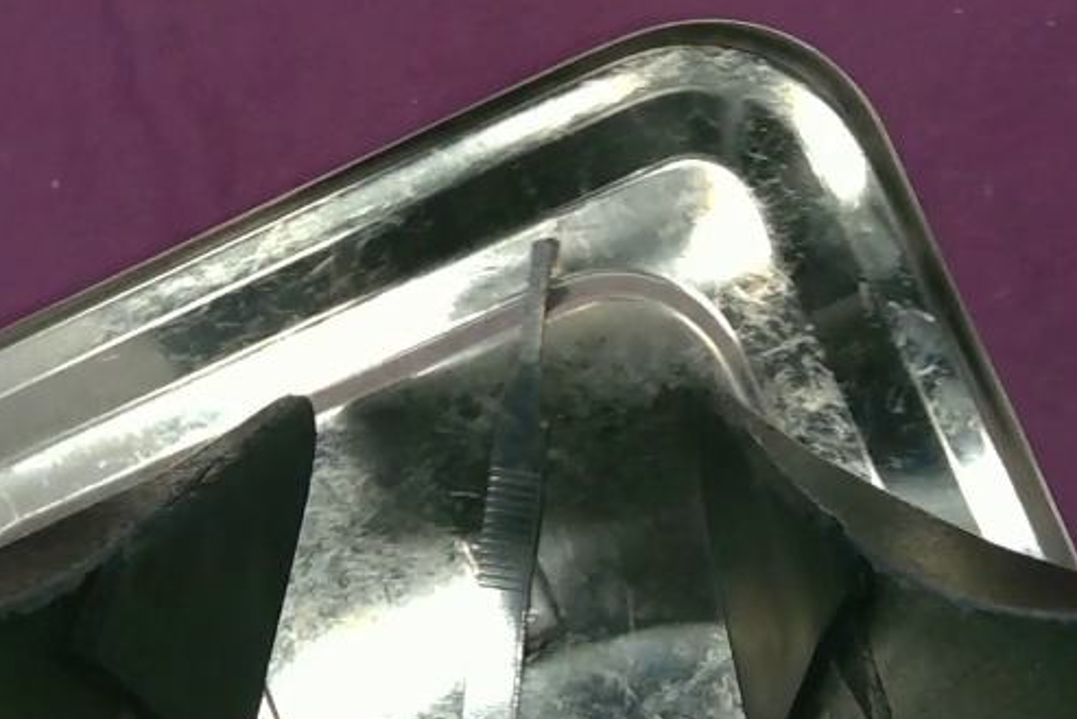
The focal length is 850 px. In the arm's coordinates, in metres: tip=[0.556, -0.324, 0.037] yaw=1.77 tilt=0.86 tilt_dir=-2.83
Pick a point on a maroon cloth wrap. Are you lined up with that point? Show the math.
Maroon cloth wrap: at (129, 22)
Going straight down, the gripper lands at: (517, 396)
Offset right in the picture ≈ -0.077 m
Offset up in the picture ≈ 0.073 m
Picture right, in the arm's axes = (cos(yaw), sin(yaw)) = (cos(1.77), sin(1.77)) = (-0.198, 0.980)
Picture up, in the arm's axes = (-sin(yaw), cos(yaw)) = (-0.980, -0.198)
Move = offset right × picture right + offset up × picture up = -0.077 × (-0.198, 0.980) + 0.073 × (-0.980, -0.198) = (-0.056, -0.090) m
Target = tip + move = (0.556, -0.324) + (-0.056, -0.090) = (0.500, -0.414) m
Length of the move = √((-0.056)² + (-0.090)²) = 0.106 m
Lined up (within 0.02 m)? 0.106 ≥ 0.02, so no
